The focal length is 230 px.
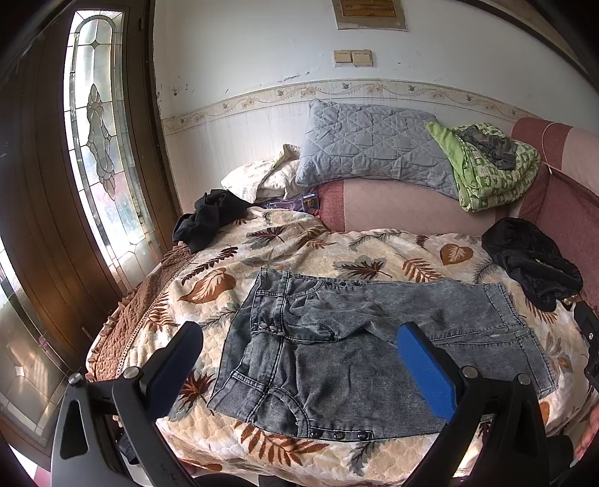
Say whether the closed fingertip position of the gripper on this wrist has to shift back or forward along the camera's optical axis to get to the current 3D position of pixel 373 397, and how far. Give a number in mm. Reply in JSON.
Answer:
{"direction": "forward", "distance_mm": 155}

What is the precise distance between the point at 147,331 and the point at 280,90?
3.581 ft

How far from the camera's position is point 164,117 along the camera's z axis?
980 millimetres

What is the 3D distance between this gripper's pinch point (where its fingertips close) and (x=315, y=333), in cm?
29.4

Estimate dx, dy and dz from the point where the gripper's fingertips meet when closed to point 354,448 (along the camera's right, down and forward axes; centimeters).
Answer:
(8.0, 23.7, 10.5)

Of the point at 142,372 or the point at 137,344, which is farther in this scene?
the point at 137,344

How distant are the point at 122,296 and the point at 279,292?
88.3cm

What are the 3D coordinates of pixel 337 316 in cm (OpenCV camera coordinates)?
(7.0, 10.5, 39.8)

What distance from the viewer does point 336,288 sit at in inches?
20.54

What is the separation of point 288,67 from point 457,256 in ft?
3.481

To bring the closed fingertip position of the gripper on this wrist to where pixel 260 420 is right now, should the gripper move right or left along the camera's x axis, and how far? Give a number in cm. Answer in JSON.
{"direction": "left", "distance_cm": 5.5}

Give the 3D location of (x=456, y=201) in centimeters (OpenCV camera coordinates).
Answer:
(57.2, -20.3, 67.3)

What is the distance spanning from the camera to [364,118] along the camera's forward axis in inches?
29.77

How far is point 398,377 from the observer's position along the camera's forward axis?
0.307 metres

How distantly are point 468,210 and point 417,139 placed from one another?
31.6 centimetres

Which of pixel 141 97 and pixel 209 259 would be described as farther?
pixel 141 97

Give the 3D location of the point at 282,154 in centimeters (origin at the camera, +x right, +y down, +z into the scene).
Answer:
(-6.8, -42.7, 87.9)

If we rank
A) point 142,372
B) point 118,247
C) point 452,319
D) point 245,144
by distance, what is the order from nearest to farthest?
point 142,372 < point 452,319 < point 118,247 < point 245,144

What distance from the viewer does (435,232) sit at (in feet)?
2.437

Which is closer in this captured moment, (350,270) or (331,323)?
(331,323)

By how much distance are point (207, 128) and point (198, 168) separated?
24.9cm

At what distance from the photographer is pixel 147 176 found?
976mm

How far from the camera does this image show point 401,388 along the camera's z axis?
0.289m

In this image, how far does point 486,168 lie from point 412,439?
0.792m

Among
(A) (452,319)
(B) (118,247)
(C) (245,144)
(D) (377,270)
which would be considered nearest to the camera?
(A) (452,319)

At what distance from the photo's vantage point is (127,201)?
883 mm

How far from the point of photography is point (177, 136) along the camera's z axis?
1.087 metres
